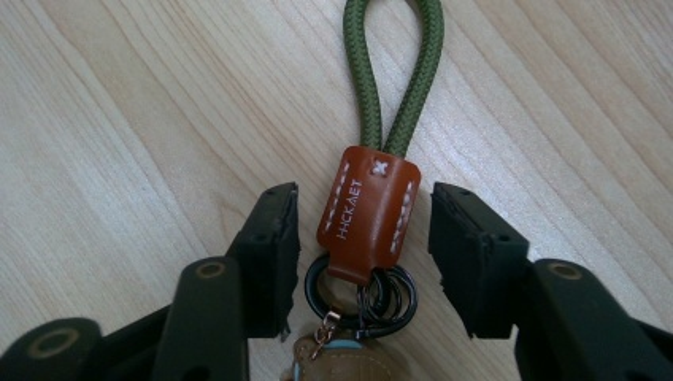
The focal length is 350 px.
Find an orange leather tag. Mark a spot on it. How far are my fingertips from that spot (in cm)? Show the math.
Where the fingertips would meet: pixel (363, 210), depth ≈ 11.2 cm
Orange leather tag: pixel (375, 188), depth ≈ 10.2 cm
Ahead = object depth - fingertip depth = 10.2 - 11.2 = -1.0 cm
Right of the fingertips ≈ 0.3 cm
Down from the fingertips ≈ -0.7 cm
Straight-line distance = sqrt(ahead^2 + right^2 + down^2) = sqrt((-1.0)^2 + 0.3^2 + (-0.7)^2) = 1.3 cm
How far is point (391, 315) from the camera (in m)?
0.113
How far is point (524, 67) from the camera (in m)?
0.114
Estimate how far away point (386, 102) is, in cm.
11.7
